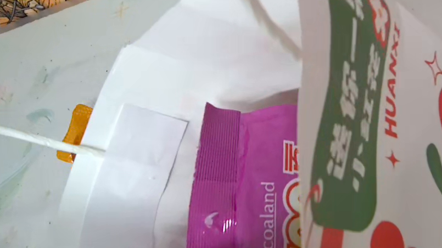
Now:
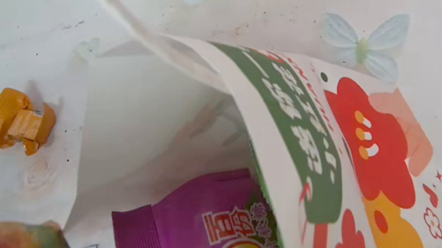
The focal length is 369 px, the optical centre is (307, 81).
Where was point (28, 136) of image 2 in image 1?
hidden
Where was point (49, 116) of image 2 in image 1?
hidden
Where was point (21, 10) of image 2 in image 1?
[95, 29]
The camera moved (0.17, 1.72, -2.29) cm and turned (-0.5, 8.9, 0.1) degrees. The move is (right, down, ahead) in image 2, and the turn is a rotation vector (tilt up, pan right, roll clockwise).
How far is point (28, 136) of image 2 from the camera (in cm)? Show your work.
Same point in image 1: hidden, so can't triangulate
Depth by eye ≈ 43.2 cm
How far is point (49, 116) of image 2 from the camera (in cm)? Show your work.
Same point in image 1: hidden, so can't triangulate
Depth by eye ≈ 45.0 cm
